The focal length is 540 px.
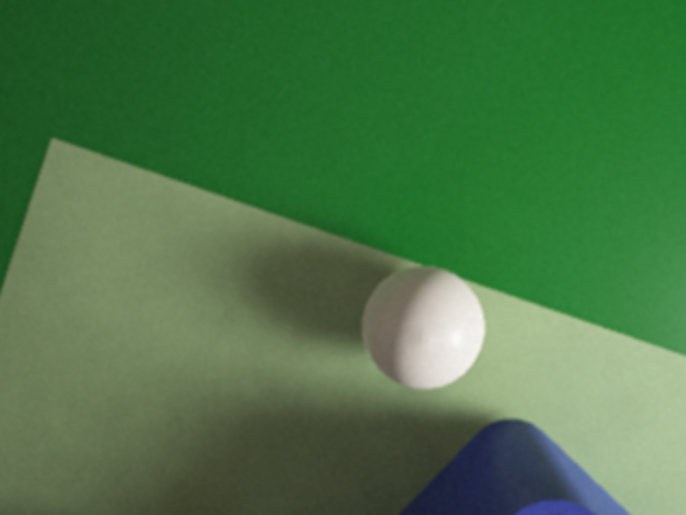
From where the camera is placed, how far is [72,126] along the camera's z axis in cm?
20.8

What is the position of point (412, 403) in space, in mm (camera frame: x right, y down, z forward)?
(26, 54, 201)

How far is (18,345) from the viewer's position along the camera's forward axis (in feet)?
0.71

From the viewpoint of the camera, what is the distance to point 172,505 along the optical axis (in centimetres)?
21.4

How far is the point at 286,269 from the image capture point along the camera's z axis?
0.20 meters

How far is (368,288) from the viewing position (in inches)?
7.87

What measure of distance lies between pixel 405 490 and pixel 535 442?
0.179ft

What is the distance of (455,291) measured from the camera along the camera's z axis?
16.5 cm

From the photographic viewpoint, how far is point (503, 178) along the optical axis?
19.2 centimetres

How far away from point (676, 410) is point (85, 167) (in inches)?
9.20

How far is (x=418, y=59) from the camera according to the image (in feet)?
0.63

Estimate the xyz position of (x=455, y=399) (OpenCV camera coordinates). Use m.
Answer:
(0.042, 0.052, 0.199)
